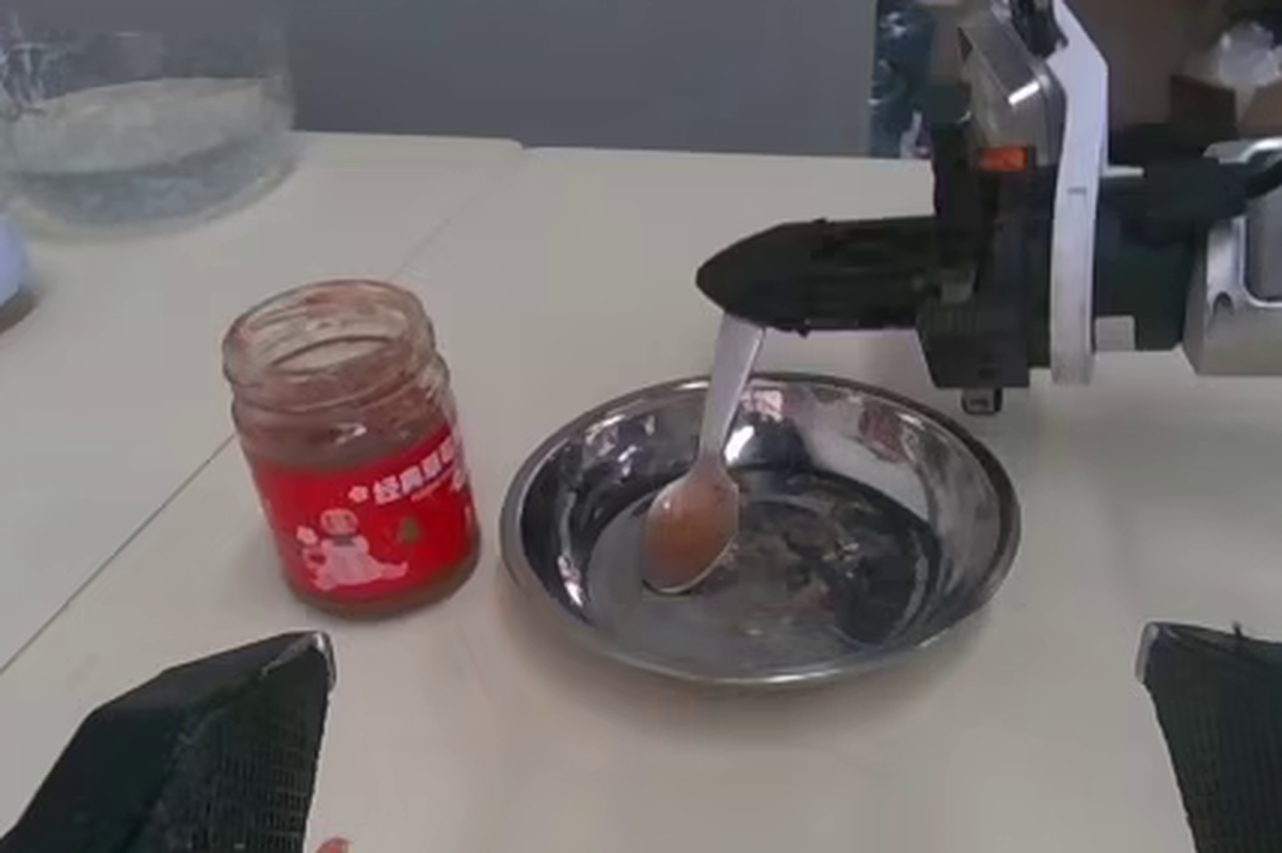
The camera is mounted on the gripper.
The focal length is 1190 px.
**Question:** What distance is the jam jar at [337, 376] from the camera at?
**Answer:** Approximately 11.4 inches.

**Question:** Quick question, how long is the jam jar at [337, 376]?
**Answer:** It's about 3.5 inches long.

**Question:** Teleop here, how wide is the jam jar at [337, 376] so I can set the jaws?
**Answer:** I'd put it at 2.1 inches.

